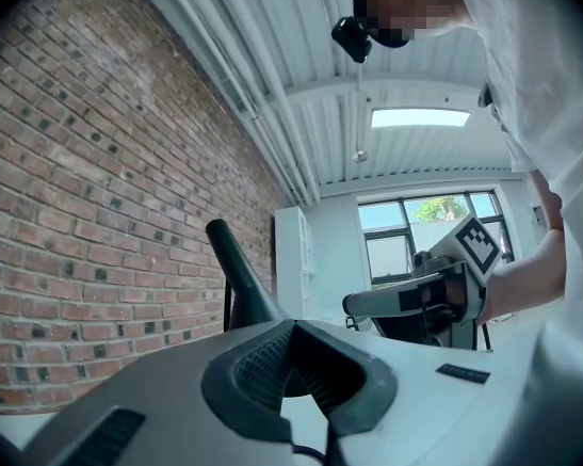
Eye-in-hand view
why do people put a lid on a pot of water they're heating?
so it boils faster
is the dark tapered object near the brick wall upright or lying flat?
it's sticking up at a slant, leaning to the left.
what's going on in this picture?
a low wide-angle view over a pale tabletop shows dark gripper jaws up front, a person in white on the right with a hand-held device by their arm, and a brick wall and windows behind.
Please compute the straight-line distance between the point @ (233, 282) and the surface at (343, 226). Answer in m. Return JSON.
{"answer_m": 2.75}
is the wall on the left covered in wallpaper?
no, it's bare brick
